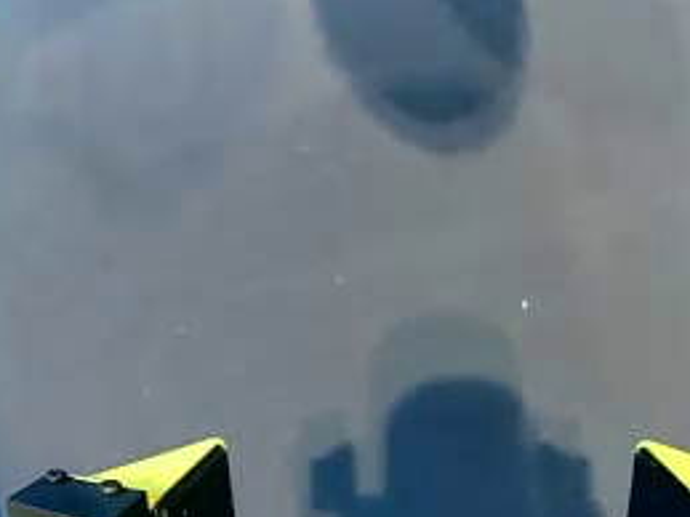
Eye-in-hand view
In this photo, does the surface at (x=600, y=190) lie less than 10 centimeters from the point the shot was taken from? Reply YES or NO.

NO

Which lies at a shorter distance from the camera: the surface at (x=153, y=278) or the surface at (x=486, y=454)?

the surface at (x=486, y=454)

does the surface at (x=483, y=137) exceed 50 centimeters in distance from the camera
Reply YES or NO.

NO

